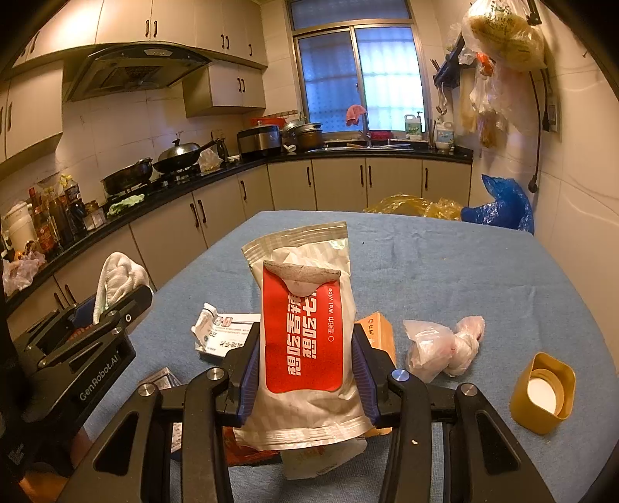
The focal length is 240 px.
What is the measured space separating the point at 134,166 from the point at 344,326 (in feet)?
3.966

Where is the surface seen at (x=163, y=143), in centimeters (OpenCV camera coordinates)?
(-100.6, -87.8, 129.9)

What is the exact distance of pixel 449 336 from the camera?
0.153 meters

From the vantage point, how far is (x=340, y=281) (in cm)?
12.2

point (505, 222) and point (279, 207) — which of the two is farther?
point (279, 207)

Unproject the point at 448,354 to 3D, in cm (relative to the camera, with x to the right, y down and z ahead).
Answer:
(10.9, 6.6, 14.8)

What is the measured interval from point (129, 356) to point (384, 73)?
2364 mm

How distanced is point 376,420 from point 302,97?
237.1 centimetres

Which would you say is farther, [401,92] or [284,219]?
[401,92]

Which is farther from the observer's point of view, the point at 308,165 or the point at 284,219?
the point at 308,165

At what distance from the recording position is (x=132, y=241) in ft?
2.559

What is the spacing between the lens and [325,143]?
6.192 feet

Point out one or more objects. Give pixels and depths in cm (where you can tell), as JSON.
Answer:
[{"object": "orange carton", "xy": [377, 332], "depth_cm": 17.7}, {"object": "knotted plastic bag", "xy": [441, 344], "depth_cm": 14.4}, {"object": "red-and-white wet wipe packet", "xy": [305, 329], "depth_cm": 10.7}, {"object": "yellow cap", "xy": [542, 391]}]

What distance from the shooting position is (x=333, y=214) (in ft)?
1.742

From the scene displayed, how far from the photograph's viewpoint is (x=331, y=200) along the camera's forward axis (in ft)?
5.280

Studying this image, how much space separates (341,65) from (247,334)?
2376mm

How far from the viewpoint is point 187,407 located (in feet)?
0.186

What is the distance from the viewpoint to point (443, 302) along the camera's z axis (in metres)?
0.249
